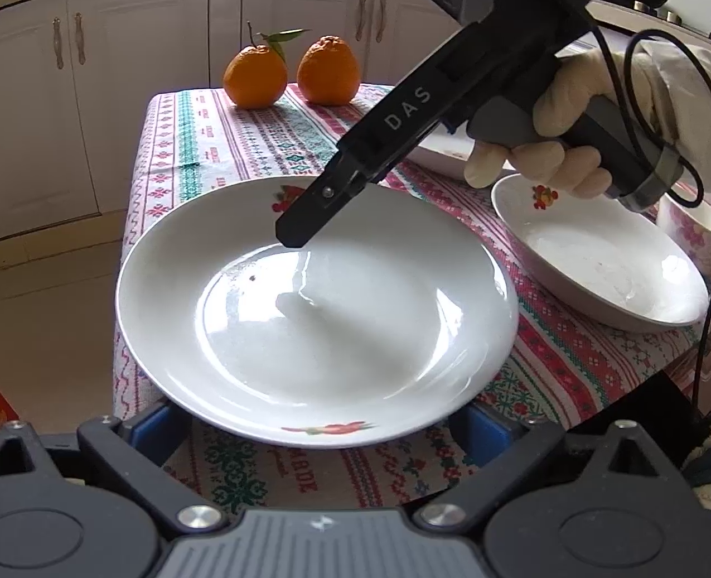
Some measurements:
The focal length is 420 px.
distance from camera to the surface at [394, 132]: 15.3 cm
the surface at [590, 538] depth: 4.9 cm
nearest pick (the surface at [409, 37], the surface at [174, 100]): the surface at [174, 100]
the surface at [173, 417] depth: 11.6 cm
